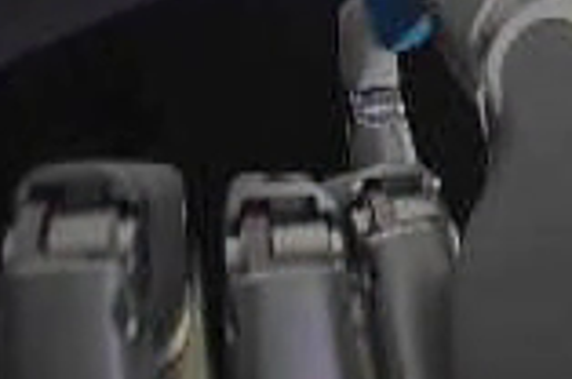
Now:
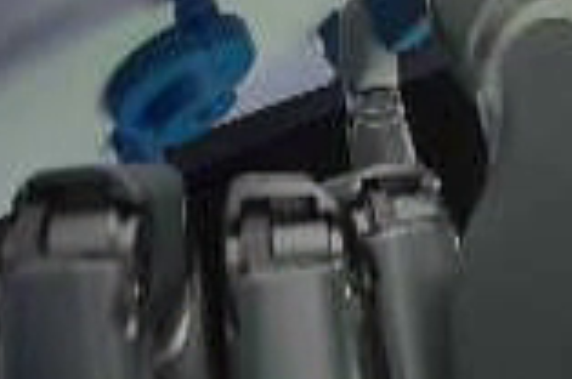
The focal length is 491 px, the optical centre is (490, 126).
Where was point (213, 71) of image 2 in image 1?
out of view
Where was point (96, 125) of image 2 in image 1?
out of view
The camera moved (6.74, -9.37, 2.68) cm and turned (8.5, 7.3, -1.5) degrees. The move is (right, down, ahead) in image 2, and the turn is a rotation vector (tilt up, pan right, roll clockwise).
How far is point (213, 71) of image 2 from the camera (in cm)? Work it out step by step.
Same point in image 1: out of view, so can't triangulate
Depth by eye ≈ 16.4 cm
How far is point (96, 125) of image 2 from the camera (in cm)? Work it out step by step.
Same point in image 1: out of view, so can't triangulate
Depth by eye ≈ 16.2 cm
